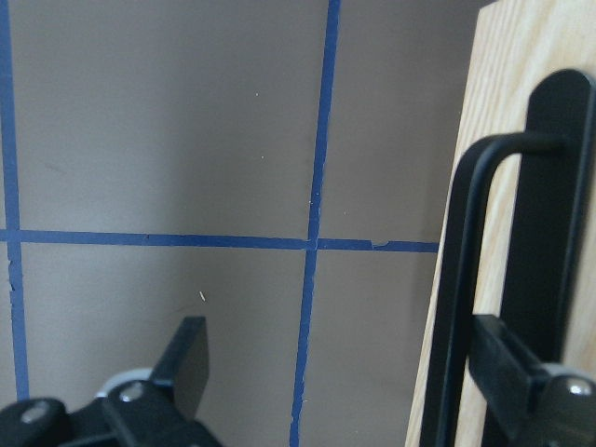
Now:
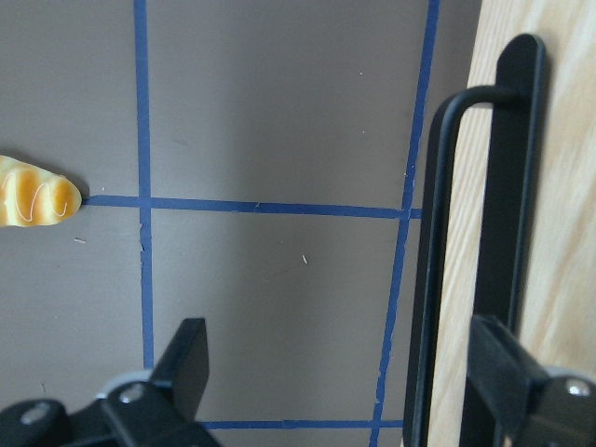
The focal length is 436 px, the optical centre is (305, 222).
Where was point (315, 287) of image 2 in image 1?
[215, 326]
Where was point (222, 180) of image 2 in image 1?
[103, 210]
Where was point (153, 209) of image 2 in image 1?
[23, 244]
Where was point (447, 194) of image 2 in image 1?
moved
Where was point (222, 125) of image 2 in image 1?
[101, 149]
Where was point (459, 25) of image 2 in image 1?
[359, 46]
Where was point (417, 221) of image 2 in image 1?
[326, 251]
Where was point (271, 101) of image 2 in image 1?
[157, 124]
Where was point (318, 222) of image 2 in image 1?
[215, 255]
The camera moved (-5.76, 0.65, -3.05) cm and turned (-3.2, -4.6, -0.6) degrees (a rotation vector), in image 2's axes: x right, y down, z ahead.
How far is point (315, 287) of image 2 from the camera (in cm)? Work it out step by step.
Match in image 1: (215, 326)
Lens distortion: small
Corrected for the turn = (215, 326) rotated by (3.2, 4.6, 0.6) degrees = (251, 299)
Disparity in x = 251 − 315 = -64 px
Pixels from centre = 251 − 305 = -54 px
Depth = (focal length × move right − pixels from centre × move ahead) ÷ disparity = (436 × (-5.76) − (-54) × (-3.05)) ÷ (-64) = (-2511.36 − 164.7) ÷ (-64) = -2676.06 ÷ (-64) = 41.8 cm
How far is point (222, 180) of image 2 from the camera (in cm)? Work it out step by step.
Match in image 1: (103, 210)
Lens distortion: small
Corrected for the turn = (103, 210) rotated by (3.2, 4.6, 0.6) degrees = (144, 184)
Disparity in x = 144 − 222 = -78 px
Pixels from centre = 144 − 305 = -161 px
Depth = (focal length × move right − pixels from centre × move ahead) ÷ disparity = (436 × (-5.76) − (-161) × (-3.05)) ÷ (-78) = (-2511.36 − 491.05) ÷ (-78) = -3002.41 ÷ (-78) = 38.5 cm
